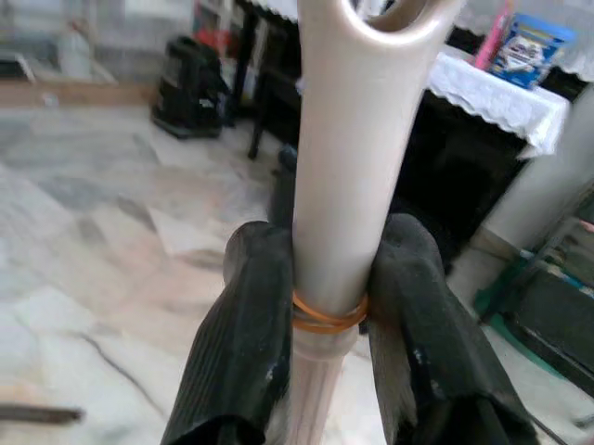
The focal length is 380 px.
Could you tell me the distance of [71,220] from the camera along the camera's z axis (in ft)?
3.693

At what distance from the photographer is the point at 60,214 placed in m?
1.128

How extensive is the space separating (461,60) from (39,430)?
1.439m

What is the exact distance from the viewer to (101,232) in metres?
1.124

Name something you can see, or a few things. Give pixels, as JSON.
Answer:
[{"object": "orange rubber band", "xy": [327, 315]}]

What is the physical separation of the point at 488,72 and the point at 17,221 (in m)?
1.484

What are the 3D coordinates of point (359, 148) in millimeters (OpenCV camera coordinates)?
(11, -13, 69)

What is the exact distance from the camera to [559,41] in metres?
1.073

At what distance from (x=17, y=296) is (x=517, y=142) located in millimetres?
1400

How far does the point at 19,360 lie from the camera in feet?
2.683

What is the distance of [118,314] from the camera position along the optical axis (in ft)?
3.080

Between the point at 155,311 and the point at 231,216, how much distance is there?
0.486 meters

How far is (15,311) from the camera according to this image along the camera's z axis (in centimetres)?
87.7

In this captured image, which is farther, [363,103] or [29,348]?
[29,348]

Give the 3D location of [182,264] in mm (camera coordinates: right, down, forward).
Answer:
(-351, 127, 1123)

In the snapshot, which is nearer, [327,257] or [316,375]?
[327,257]

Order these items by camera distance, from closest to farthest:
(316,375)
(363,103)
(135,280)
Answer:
(363,103)
(316,375)
(135,280)

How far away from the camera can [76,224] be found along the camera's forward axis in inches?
44.00
